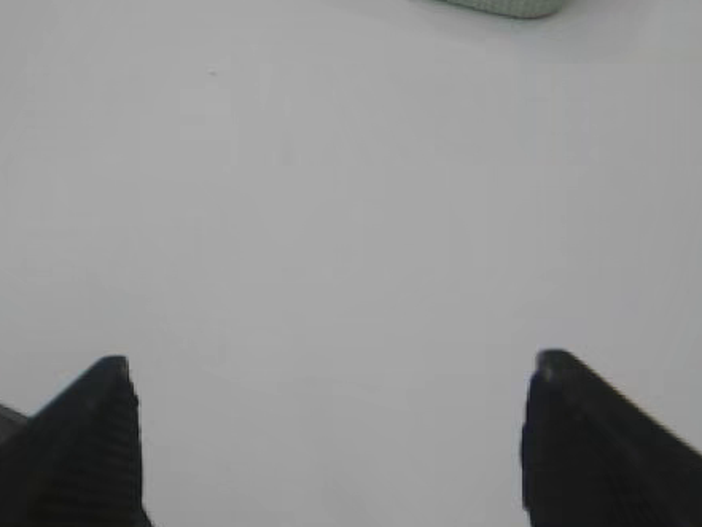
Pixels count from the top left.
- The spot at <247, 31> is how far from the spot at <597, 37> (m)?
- About 0.231 m.
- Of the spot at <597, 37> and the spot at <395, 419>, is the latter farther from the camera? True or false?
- False.
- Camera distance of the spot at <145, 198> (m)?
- About 0.427 m.
